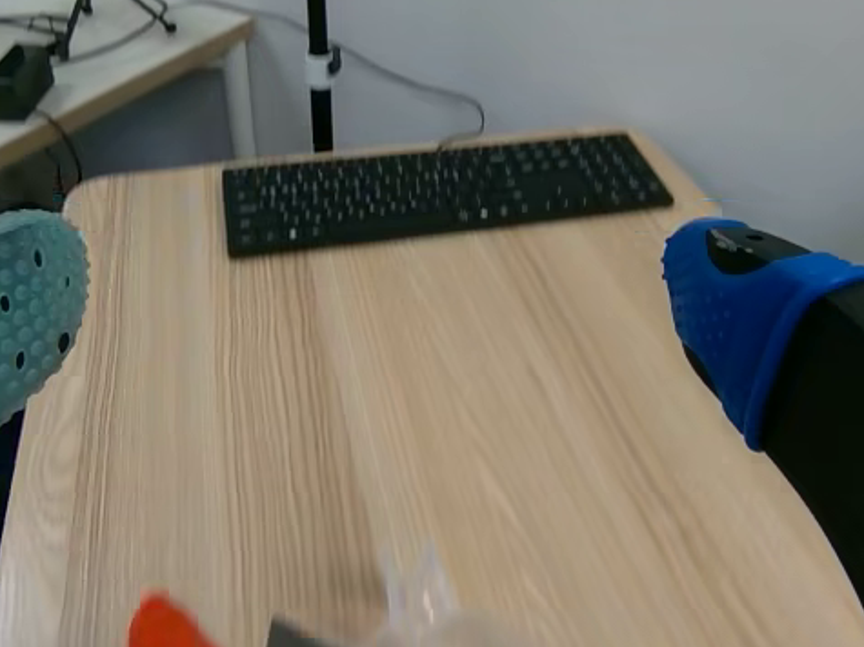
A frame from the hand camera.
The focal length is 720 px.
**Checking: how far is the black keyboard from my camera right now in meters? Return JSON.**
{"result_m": 0.617}

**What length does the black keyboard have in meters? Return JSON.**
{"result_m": 0.403}

